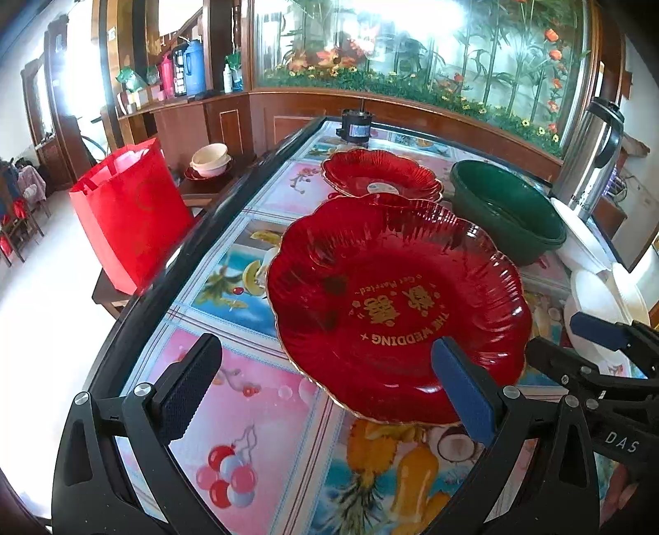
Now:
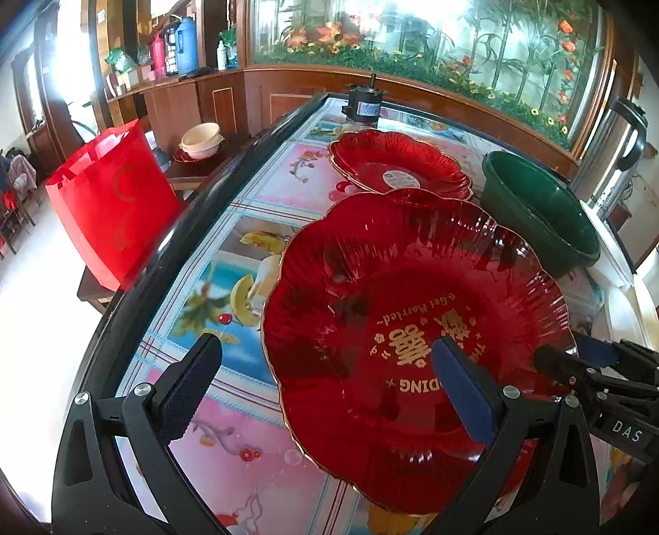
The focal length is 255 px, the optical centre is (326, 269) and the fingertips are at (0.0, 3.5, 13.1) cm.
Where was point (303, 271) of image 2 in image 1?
[295, 256]
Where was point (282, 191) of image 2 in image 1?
[284, 200]
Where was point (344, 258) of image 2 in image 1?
[329, 246]
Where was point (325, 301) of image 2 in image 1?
[313, 277]
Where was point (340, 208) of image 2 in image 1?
[324, 209]
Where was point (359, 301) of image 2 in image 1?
[341, 277]
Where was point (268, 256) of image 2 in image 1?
[272, 247]
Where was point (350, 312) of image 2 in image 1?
[333, 286]
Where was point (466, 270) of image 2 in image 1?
[431, 256]
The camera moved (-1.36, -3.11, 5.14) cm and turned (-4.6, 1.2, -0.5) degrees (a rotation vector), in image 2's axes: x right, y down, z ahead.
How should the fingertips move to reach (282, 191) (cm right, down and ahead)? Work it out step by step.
In image 1: (284, 200)
Lens distortion: small
Corrected for the turn = (284, 200) rotated by (4.6, -1.2, 0.5) degrees = (278, 177)
Shift in y = 177 - 191 = -14 px
Pixels from centre = 177 - 269 = -92 px
Depth = (focal length * move down - pixels from centre * move ahead) / shift = (255 * (-3.11) - (-92) * 5.14) / (-14) = (-793.05 - (-472.88)) / (-14) = -320.17 / (-14) = 22.9 cm
Right of the camera ~ -4.1 cm
Down from the camera ~ -7.3 cm
From the fingertips = (right, down, depth) - fingertips = (-4.1, -7.3, 22.9) - (0.0, 3.5, 13.1) = (-4.1, -10.8, 9.8) cm
Between the fingers? no
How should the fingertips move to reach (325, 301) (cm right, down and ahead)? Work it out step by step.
In image 1: (313, 277)
Lens distortion: small
Corrected for the turn = (313, 277) rotated by (4.6, -1.2, 0.5) degrees = (308, 256)
Shift in y = 256 - 301 = -45 px
Pixels from centre = 256 - 269 = -13 px
Depth = (focal length * move down - pixels from centre * move ahead) / shift = (255 * (-3.11) - (-13) * 5.14) / (-45) = (-793.05 - (-66.82)) / (-45) = -726.23 / (-45) = 16.1 cm
Right of the camera = (x - centre x) * depth / focal length = (325 - 326) * 16.1 / 255 = -0.1 cm
Down from the camera = (y - centre y) * depth / focal length = (301 - 269) * 16.1 / 255 = 2.0 cm
From the fingertips = (right, down, depth) - fingertips = (-0.1, 2.0, 16.1) - (0.0, 3.5, 13.1) = (-0.1, -1.5, 3.0) cm
Between the fingers? no
